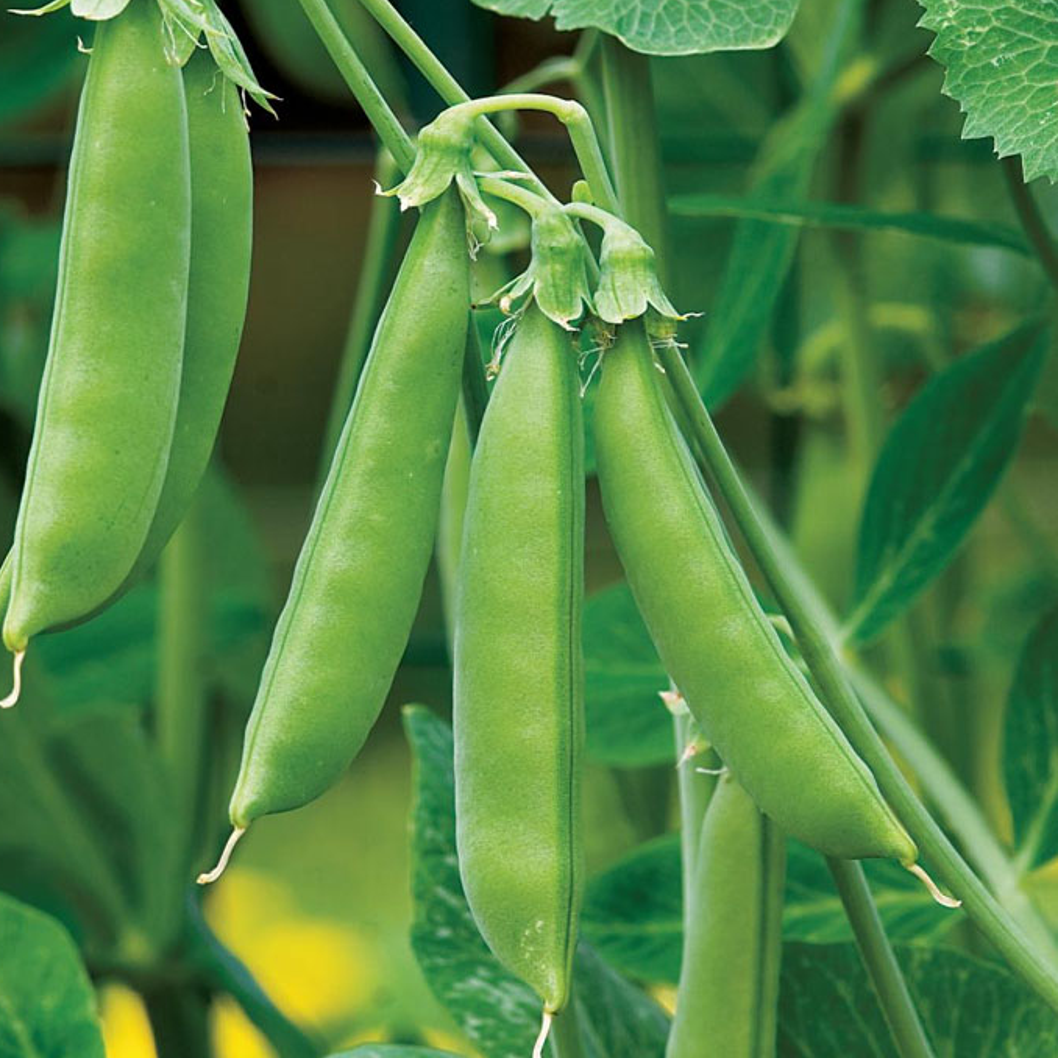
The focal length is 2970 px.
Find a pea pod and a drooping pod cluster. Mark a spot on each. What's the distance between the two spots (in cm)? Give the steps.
Pea pod: at (521, 660), depth ≈ 30.7 cm
Drooping pod cluster: at (130, 331), depth ≈ 30.0 cm
Difference across the image ≈ 5.2 cm
Depth difference = 30.7 - 30.0 = 0.7 cm
Straight-line distance = √(difference across the image² + depth difference²) = √(5.2² + 0.7²) = 5.2 cm
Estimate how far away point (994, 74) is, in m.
0.34
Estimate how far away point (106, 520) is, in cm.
29.9
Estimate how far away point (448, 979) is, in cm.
39.2
